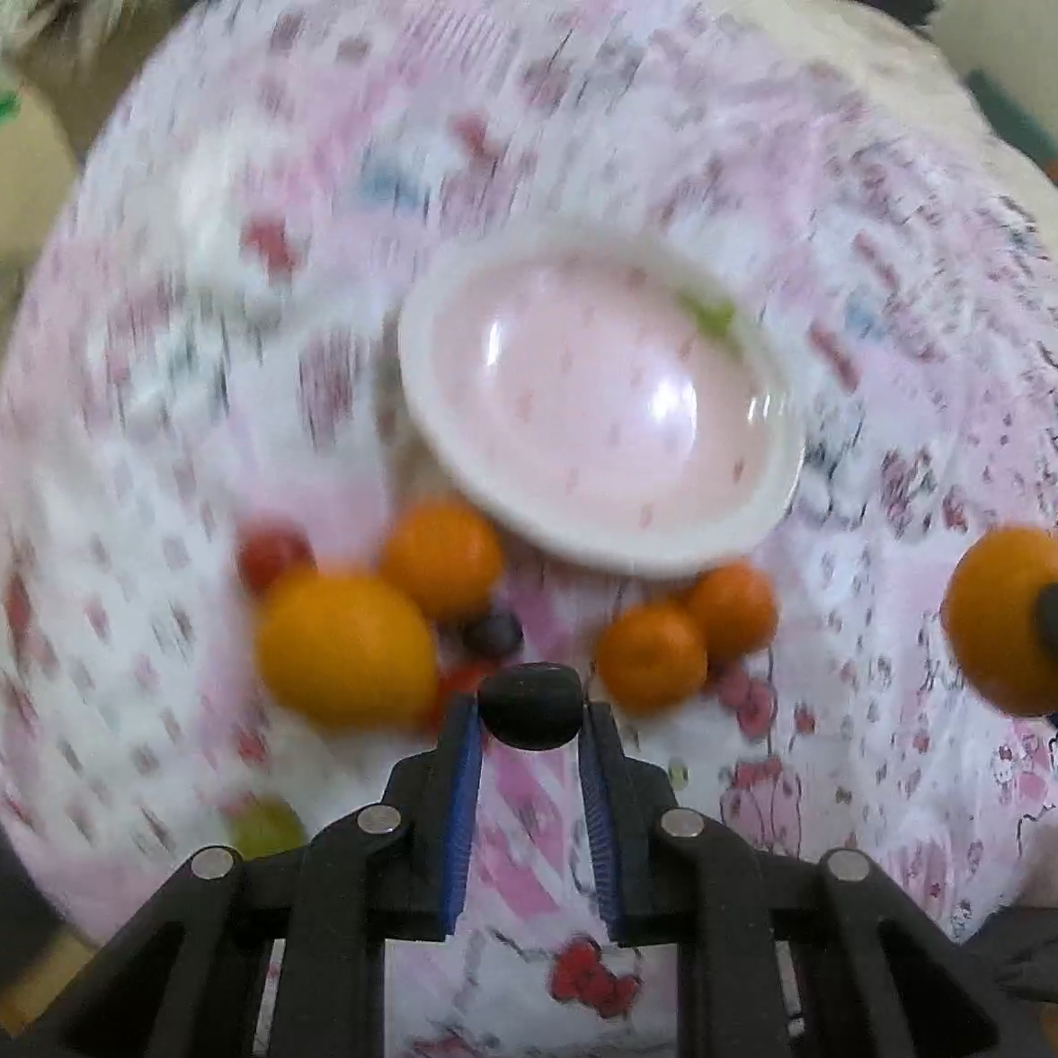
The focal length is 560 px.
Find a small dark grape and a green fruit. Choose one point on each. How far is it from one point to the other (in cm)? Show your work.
Small dark grape: at (529, 706), depth ≈ 11.5 cm
Green fruit: at (266, 826), depth ≈ 16.5 cm
Gap across the image ≈ 11.0 cm
Depth gap = 16.5 - 11.5 = 5.0 cm
Distance = √(gap across the image² + depth gap²) = √(11.0² + 5.0²) = 12.1 cm
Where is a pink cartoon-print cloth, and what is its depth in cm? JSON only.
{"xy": [884, 702], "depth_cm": 24.1}
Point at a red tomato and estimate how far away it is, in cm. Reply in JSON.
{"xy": [273, 558], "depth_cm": 19.0}
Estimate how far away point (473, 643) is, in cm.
21.5
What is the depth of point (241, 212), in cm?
21.6
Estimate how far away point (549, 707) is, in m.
0.115
